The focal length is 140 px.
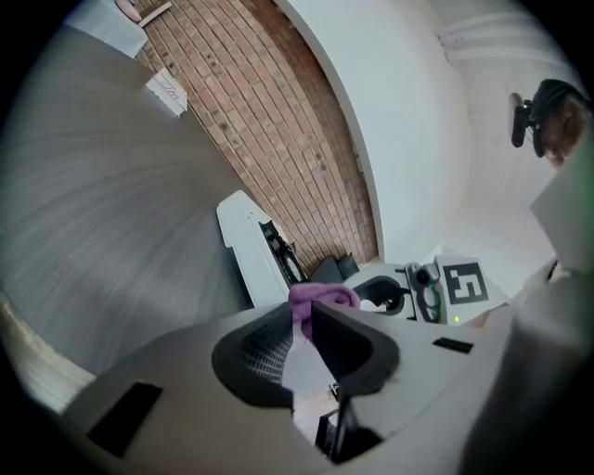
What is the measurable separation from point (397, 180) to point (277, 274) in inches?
39.23

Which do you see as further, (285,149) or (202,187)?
(285,149)

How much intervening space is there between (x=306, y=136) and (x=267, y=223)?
64.0 centimetres

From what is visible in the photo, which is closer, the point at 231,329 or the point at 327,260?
the point at 231,329

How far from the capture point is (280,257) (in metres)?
0.299

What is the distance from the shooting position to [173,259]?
0.464 ft

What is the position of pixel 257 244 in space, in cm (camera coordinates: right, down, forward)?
(-7.6, 1.7, 24.9)

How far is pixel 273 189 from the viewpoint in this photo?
77.3 cm

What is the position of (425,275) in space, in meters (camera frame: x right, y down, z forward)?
(0.154, 0.049, 0.135)

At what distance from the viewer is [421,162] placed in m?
0.770

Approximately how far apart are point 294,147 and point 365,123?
0.396 m

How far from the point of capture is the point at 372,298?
0.606 feet

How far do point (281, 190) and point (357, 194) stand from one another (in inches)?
21.30

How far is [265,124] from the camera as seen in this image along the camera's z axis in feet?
1.937

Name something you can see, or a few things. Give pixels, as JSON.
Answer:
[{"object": "cloth", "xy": [320, 299]}]

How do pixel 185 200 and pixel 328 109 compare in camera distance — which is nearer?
pixel 185 200

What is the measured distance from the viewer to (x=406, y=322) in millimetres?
61

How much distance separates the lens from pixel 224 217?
11.35 inches
